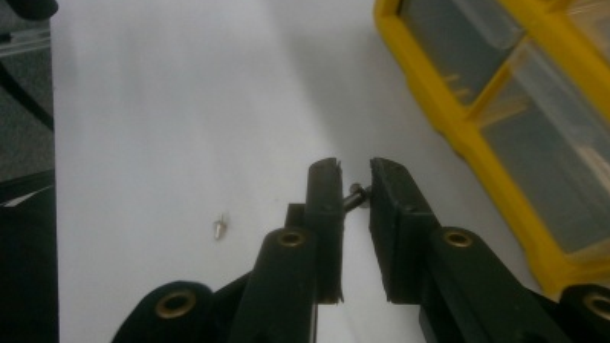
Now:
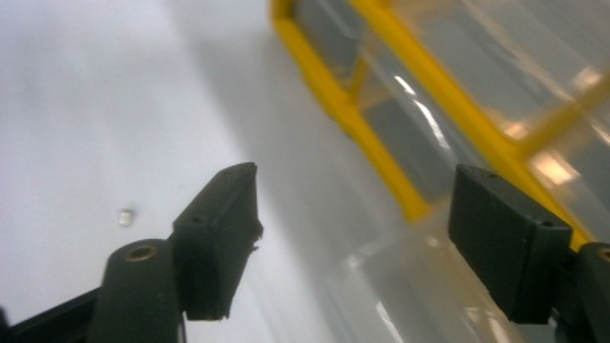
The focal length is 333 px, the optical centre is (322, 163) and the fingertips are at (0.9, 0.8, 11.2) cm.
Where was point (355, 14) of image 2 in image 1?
[506, 18]
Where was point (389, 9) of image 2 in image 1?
[564, 15]
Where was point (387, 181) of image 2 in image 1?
[506, 214]
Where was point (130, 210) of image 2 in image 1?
[222, 223]
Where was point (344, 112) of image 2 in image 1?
[461, 129]
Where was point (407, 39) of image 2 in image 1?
[584, 51]
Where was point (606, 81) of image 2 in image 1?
out of view
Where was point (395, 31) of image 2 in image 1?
[567, 40]
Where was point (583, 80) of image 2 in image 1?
out of view
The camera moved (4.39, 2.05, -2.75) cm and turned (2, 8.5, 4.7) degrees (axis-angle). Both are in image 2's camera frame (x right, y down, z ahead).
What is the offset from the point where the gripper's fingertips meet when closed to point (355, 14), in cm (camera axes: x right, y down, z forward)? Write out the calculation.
Match in image 1: (506, 18)
Lens distortion: small
With the camera's turn undone = (506, 18) rotated by (-2, -8.5, -4.7) degrees = (433, 29)
Shift in x = 433 − 355 = 78 px
Pixels from centre = 433 − 322 = 111 px
Depth = (focal length × move right − pixels from centre × move ahead) ÷ shift = (333 × 4.39 − 111 × (-2.75)) ÷ 78 = (1461.87 − (-305.25)) ÷ 78 = 1767.12 ÷ 78 = 22.7 cm
Right of the camera = (x − centre x) × depth ÷ focal length = (355 − 322) × 22.7 ÷ 333 = 2.2 cm
Down from the camera = (y − centre y) × depth ÷ focal length = (14 − 163) × 22.7 ÷ 333 = -10.2 cm
From the fingertips = (right, down, depth) − fingertips = (2.2, -10.2, 22.7) − (0.9, 0.8, 11.2) = (1.3, -11.0, 11.5) cm
Would closing now pinch that exact spot? no
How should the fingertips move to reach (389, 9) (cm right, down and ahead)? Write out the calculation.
Match in image 1: (564, 15)
Lens distortion: small
With the camera's turn undone = (564, 15) rotated by (-2, -8.5, -4.7) degrees = (482, 25)
Shift in x = 482 − 389 = 93 px
Pixels from centre = 482 − 322 = 160 px
Depth = (focal length × move right − pixels from centre × move ahead) ÷ shift = (333 × 4.39 − 160 × (-2.75)) ÷ 93 = (1461.87 − (-440)) ÷ 93 = 1901.87 ÷ 93 = 20.5 cm
Right of the camera = (x − centre x) × depth ÷ focal length = (389 − 322) × 20.5 ÷ 333 = 4.1 cm
Down from the camera = (y − centre y) × depth ÷ focal length = (9 − 163) × 20.5 ÷ 333 = -9.5 cm
From the fingertips = (right, down, depth) − fingertips = (4.1, -9.5, 20.5) − (0.9, 0.8, 11.2) = (3.2, -10.3, 9.3) cm
Would closing now pinch that exact spot? no
